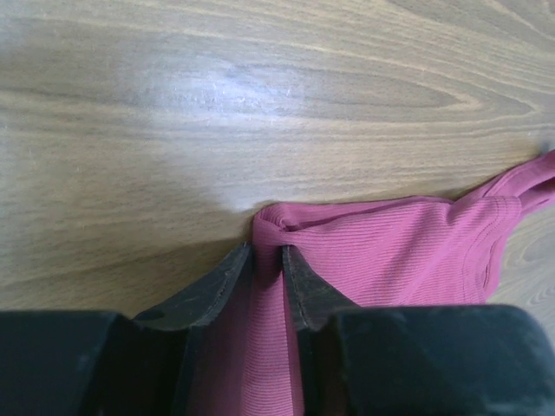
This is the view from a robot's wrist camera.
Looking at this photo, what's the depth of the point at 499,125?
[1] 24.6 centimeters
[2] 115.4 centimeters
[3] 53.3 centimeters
[1] 24.6 centimeters
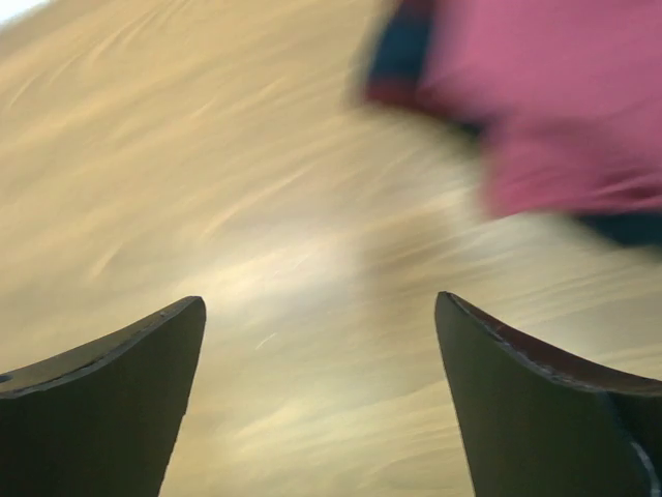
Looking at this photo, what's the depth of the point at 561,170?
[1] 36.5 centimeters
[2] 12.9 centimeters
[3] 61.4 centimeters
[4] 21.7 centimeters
[4] 21.7 centimeters
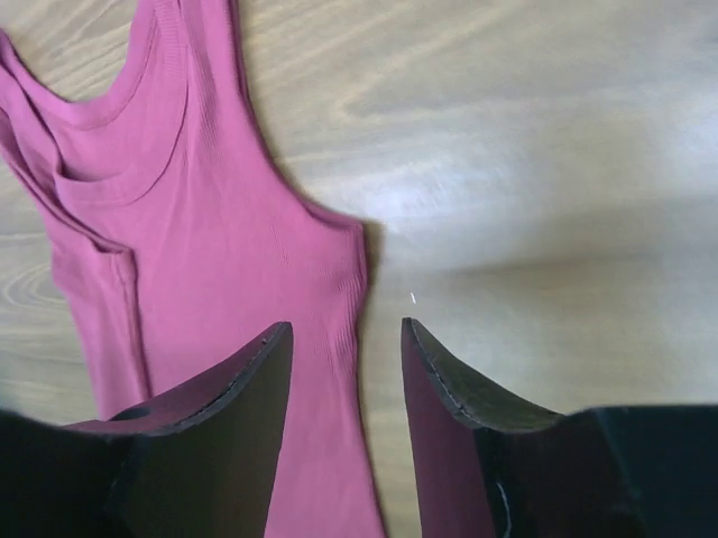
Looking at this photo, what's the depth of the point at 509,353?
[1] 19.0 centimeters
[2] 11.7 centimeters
[1] 19.0 centimeters
